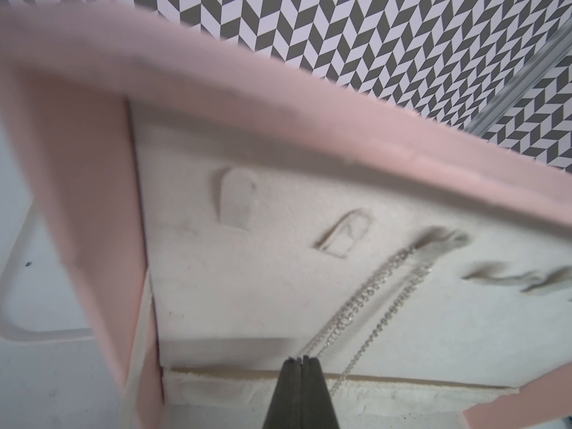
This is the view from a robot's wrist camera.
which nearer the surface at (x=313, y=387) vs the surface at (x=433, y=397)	The surface at (x=313, y=387).
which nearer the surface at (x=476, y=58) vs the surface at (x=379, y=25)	The surface at (x=379, y=25).
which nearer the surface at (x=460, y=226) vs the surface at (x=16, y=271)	The surface at (x=460, y=226).
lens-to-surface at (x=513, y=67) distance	21 inches.
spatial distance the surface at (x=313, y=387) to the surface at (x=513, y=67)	29 inches.
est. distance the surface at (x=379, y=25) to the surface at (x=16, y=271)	21 inches.
